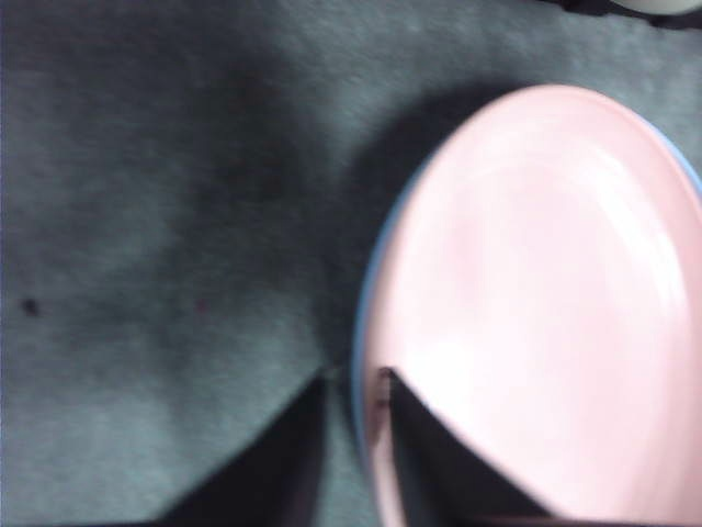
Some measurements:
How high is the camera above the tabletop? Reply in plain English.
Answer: The camera is 15.8 centimetres above the tabletop.
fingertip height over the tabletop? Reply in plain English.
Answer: To bring its tips level with the tabletop, the hand must descend 4.7 centimetres.
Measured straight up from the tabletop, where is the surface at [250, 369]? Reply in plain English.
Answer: Relative to the tabletop, the height of the surface at [250, 369] is 0.0 centimetres.
